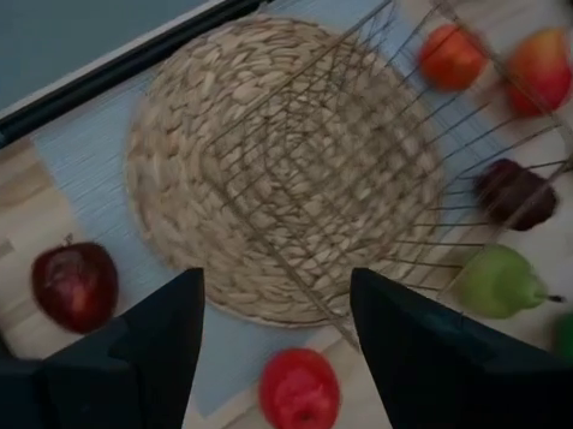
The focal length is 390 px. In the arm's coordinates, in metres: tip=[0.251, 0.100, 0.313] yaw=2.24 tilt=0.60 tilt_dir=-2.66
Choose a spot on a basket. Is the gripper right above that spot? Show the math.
Basket: at (306, 161)
Spot straight below the gripper: (219, 308)
Gap right in the image ≈ 0.098 m
Gap up in the image ≈ 0.166 m
Image right, in the arm's axes = (cos(yaw), sin(yaw)) = (cos(2.24), sin(2.24)) = (-0.620, 0.784)
Image up, in the arm's axes = (-sin(yaw), cos(yaw)) = (-0.784, -0.620)
Move = gap right * image right + gap up * image up = 0.098 * (-0.620, 0.784) + 0.166 * (-0.784, -0.620) = (-0.191, -0.026) m
New position = tip + move = (0.251, 0.100) + (-0.191, -0.026) = (0.060, 0.074) m
Length of the move = sqrt((-0.191)^2 + (-0.026)^2) = 0.193 m
Lined up (within 0.02 m)? 0.193 >= 0.02, so no
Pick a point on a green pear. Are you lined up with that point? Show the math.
Green pear: at (499, 284)
Spot straight below the gripper: (219, 308)
Gap right in the image ≈ 0.282 m
Gap up in the image ≈ 0.022 m
Image right, in the arm's axes = (cos(yaw), sin(yaw)) = (cos(2.24), sin(2.24)) = (-0.620, 0.784)
Image up, in the arm's axes = (-sin(yaw), cos(yaw)) = (-0.784, -0.620)
Move = gap right * image right + gap up * image up = 0.282 * (-0.620, 0.784) + 0.022 * (-0.784, -0.620) = (-0.192, 0.207) m
New position = tip + move = (0.251, 0.100) + (-0.192, 0.207) = (0.059, 0.307) m
Length of the move = sqrt((-0.192)^2 + 0.207^2) = 0.282 m
Lined up (within 0.02 m)? 0.282 >= 0.02, so no
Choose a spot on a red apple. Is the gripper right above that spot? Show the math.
Red apple: at (73, 275)
Spot straight below the gripper: (219, 308)
Gap right in the image ≈ -0.134 m
Gap up in the image ≈ 0.027 m
Image right, in the arm's axes = (cos(yaw), sin(yaw)) = (cos(2.24), sin(2.24)) = (-0.620, 0.784)
Image up, in the arm's axes = (-sin(yaw), cos(yaw)) = (-0.784, -0.620)
Move = gap right * image right + gap up * image up = -0.134 * (-0.620, 0.784) + 0.027 * (-0.784, -0.620) = (0.062, -0.122) m
New position = tip + move = (0.251, 0.100) + (0.062, -0.122) = (0.313, -0.022) m
Length of the move = sqrt(0.062^2 + (-0.122)^2) = 0.137 m
Lined up (within 0.02 m)? 0.137 >= 0.02, so no
